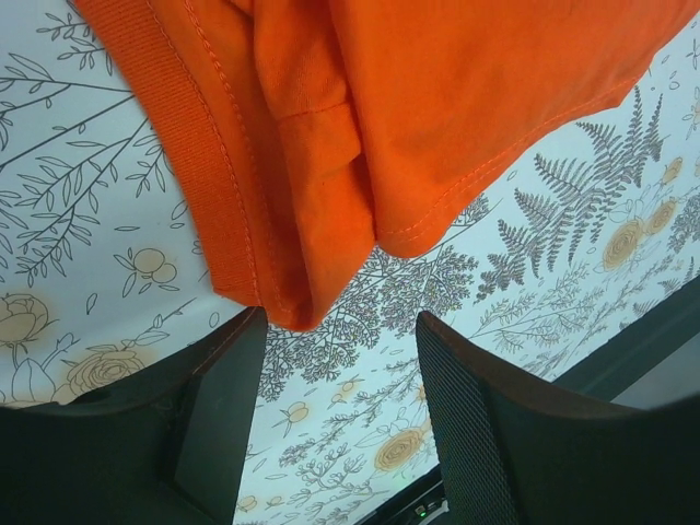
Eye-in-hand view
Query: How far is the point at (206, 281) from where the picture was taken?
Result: ~16.5 cm
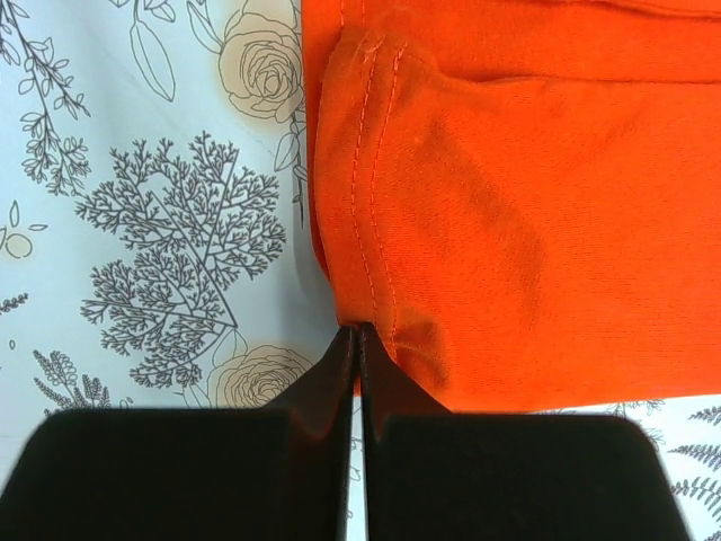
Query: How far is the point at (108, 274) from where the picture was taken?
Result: ~13.7 cm
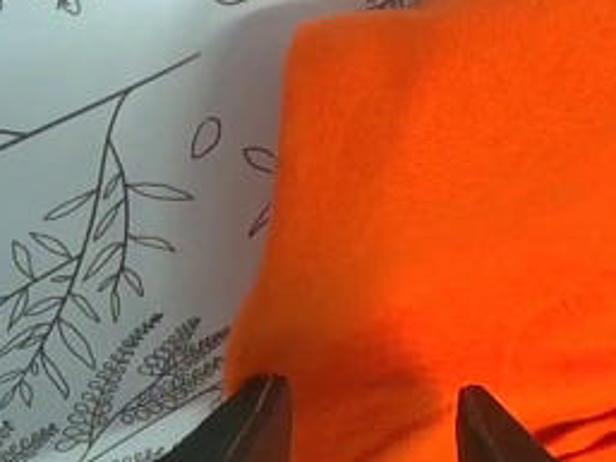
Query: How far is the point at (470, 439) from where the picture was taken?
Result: ~11.9 cm
